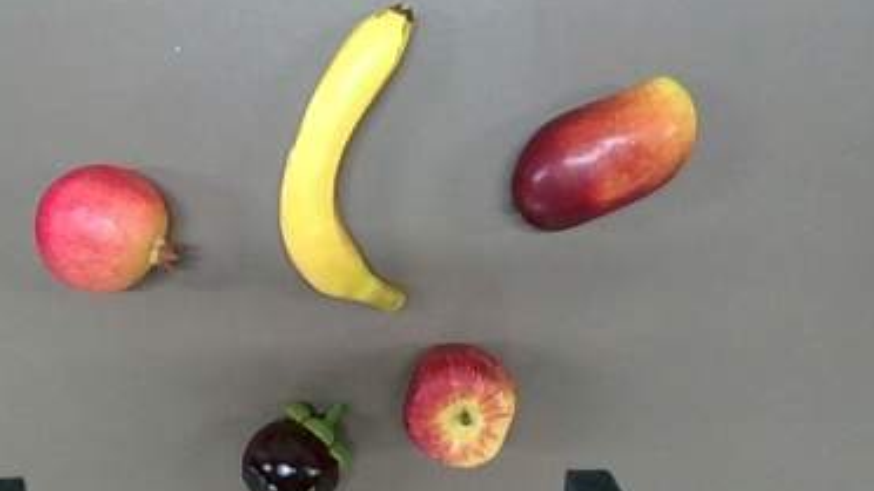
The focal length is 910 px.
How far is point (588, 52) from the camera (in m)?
0.571
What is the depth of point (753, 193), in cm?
57.6
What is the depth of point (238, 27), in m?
0.578
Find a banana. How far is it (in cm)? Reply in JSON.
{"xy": [334, 163], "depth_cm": 55.8}
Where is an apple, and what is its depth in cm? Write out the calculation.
Position in the image: (464, 405)
Endpoints: (441, 461), (478, 349)
Apparent size = √((478 − 441)² + (461 − 349)²) = 118 px
Real size ≈ 6.9 cm
Depth = focal length × real size / apparent size = 910 × 6.9 / 118 = 53.2 cm
